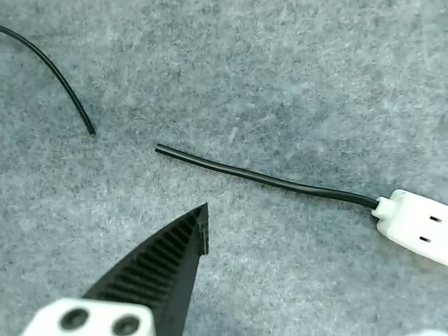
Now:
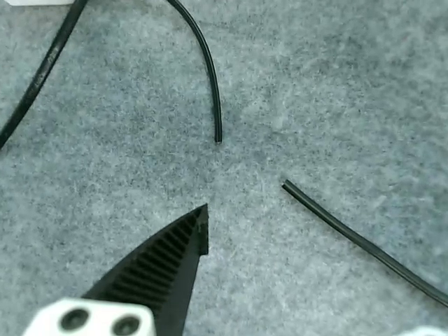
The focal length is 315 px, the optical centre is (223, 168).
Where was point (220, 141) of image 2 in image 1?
[93, 133]
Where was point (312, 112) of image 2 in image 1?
[156, 80]
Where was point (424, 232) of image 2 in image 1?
[278, 144]
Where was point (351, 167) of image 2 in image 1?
[204, 114]
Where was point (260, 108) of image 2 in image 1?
[115, 92]
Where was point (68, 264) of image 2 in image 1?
[22, 276]
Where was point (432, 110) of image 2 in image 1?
[250, 41]
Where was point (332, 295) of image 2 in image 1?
[228, 219]
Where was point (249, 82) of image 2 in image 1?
[96, 74]
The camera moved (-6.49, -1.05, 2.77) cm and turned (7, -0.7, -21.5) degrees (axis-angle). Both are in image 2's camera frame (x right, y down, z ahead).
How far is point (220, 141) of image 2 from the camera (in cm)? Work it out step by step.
In image 1: (93, 133)
Lens distortion: small
With the camera's turn undone = (93, 133) rotated by (-7, 0.7, 21.5) degrees = (114, 127)
Parallax in x = 114 - 220 = -106 px
Pixels from centre = 114 - 223 = -109 px
Depth = (focal length * move right - pixels from centre * move ahead) / parallax = (315 * (-6.49) - (-109) * 2.77) / (-106) = (-2044.35 - (-301.93)) / (-106) = -1742.42 / (-106) = 16.4 cm
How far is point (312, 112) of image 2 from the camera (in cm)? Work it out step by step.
In image 1: (156, 80)
Lens distortion: small
With the camera's turn undone = (156, 80) rotated by (-7, 0.7, 21.5) degrees = (191, 103)
Parallax in x = 191 - 312 = -121 px
Pixels from centre = 191 - 223 = -32 px
Depth = (focal length * move right - pixels from centre * move ahead) / parallax = (315 * (-6.49) - (-32) * 2.77) / (-121) = (-2044.35 - (-88.64)) / (-121) = -1955.71 / (-121) = 16.2 cm
